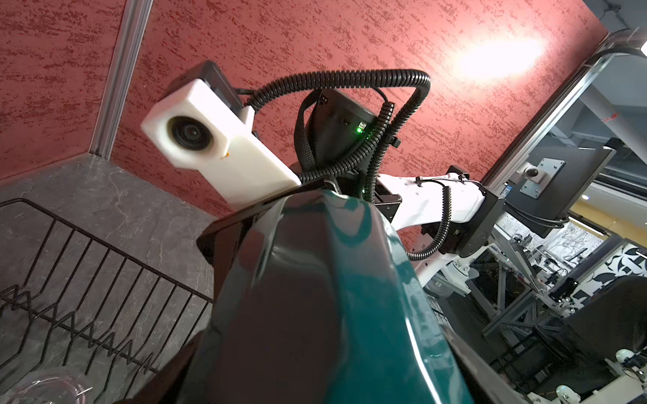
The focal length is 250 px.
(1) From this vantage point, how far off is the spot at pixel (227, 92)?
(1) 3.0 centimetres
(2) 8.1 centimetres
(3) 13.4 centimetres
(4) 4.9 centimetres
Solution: 3
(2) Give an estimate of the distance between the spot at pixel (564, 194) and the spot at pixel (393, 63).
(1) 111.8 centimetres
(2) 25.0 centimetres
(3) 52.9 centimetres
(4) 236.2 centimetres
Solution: 3
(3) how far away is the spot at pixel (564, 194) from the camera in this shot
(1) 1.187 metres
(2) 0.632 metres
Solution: 2
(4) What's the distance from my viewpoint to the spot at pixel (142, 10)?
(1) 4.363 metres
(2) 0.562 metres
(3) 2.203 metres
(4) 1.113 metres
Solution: 2
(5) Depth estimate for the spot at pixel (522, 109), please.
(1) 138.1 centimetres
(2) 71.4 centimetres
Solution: 2
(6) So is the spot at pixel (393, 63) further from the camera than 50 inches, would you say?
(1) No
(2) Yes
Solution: 1
